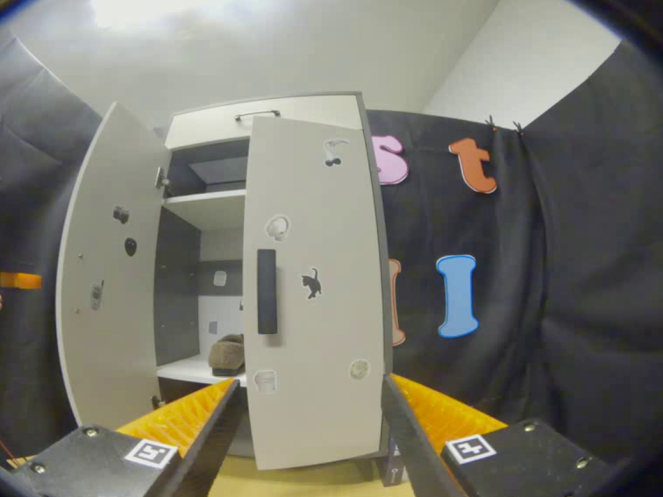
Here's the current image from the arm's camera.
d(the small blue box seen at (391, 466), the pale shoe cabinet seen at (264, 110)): 98.1 centimetres
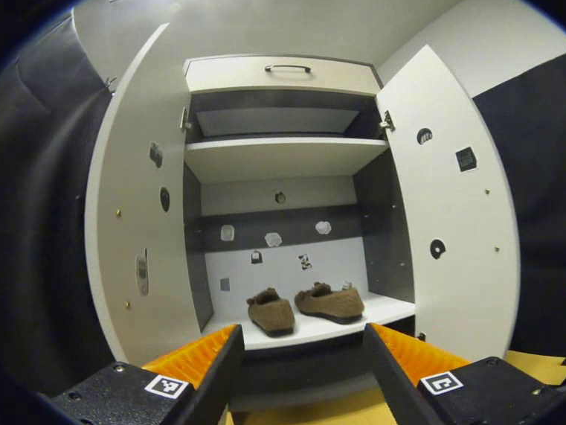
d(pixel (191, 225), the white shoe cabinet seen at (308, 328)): 37.5 centimetres
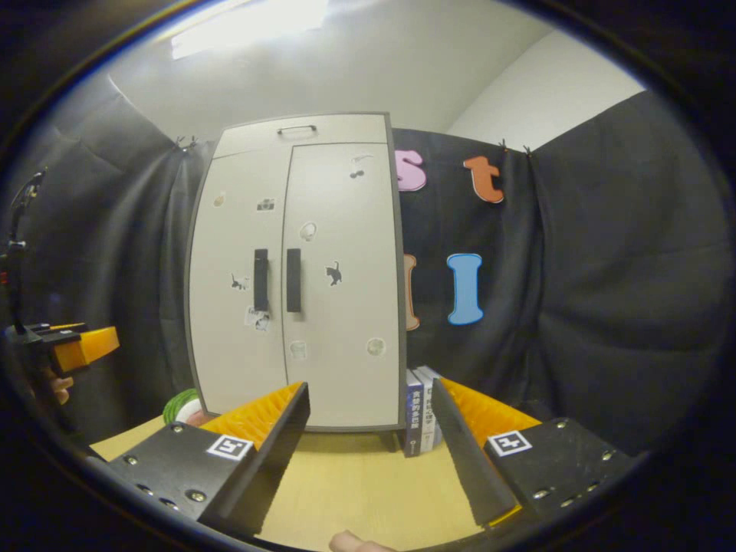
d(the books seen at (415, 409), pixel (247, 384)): 39.1 centimetres
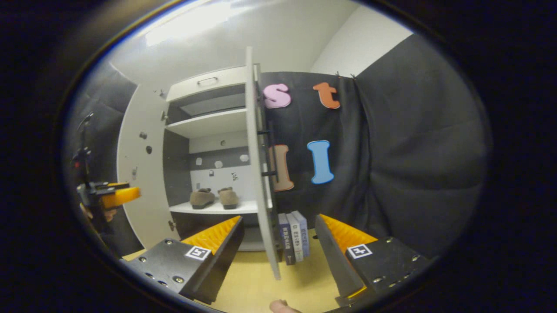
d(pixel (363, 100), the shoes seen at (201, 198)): 131.7 centimetres
